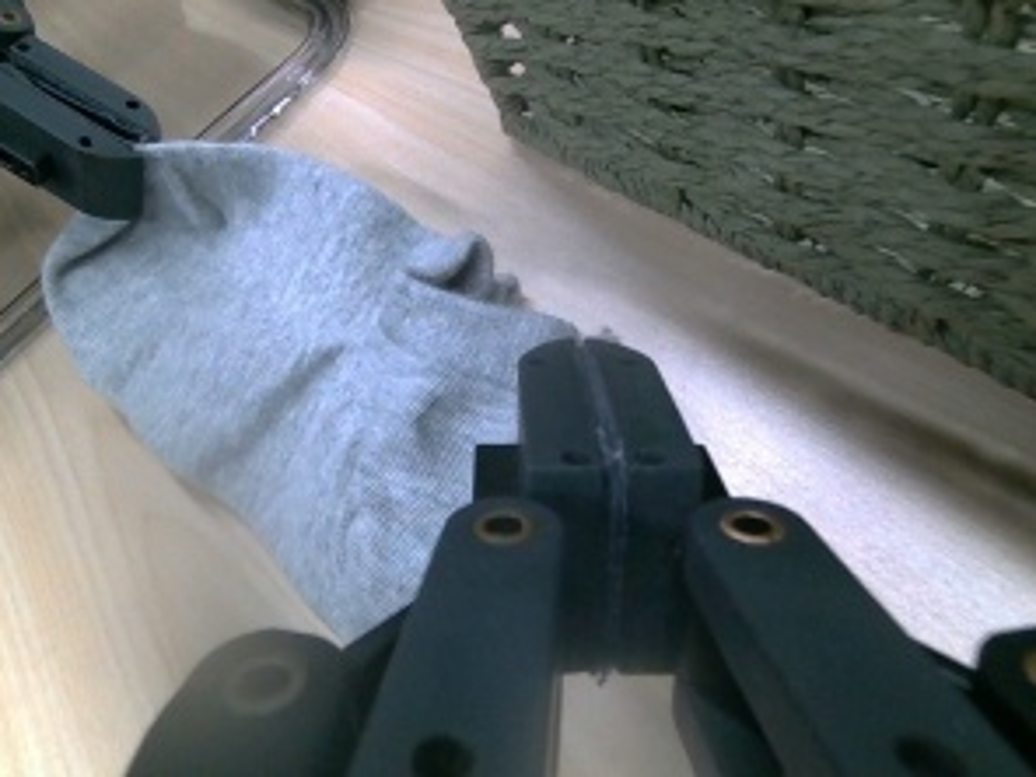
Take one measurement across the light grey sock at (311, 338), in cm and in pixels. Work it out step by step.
Real size: about 7.9 cm
Edges: (178, 472), (421, 229)
Size in pixels = sqrt((421 - 178)^2 + (472 - 229)^2) = 344 px
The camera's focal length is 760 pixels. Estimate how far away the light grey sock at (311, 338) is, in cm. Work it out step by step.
Depth = focal length * real size / size in pixels = 760 * 7.9 / 344 = 17.5 cm
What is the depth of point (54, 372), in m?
0.221
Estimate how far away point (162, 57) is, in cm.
29.6
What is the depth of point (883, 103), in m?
0.103
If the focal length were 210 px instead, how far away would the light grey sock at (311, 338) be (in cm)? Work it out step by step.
Depth = focal length * real size / size in pixels = 210 * 7.9 / 344 = 4.8 cm
